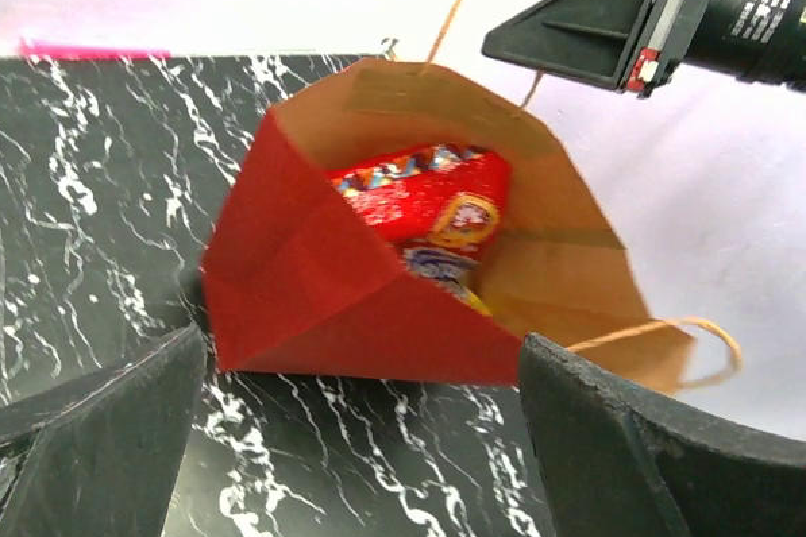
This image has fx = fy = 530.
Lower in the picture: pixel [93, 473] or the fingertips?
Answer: In the picture, pixel [93, 473] appears lower than the fingertips.
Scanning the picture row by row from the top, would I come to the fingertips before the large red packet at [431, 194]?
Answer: No.
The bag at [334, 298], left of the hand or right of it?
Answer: Confirmed: left.
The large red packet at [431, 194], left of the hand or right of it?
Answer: Confirmed: right.
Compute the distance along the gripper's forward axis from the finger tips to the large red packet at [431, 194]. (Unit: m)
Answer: Close to 0.214 metres.
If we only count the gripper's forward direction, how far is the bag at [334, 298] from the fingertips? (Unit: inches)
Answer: Estimated 4.5 inches.
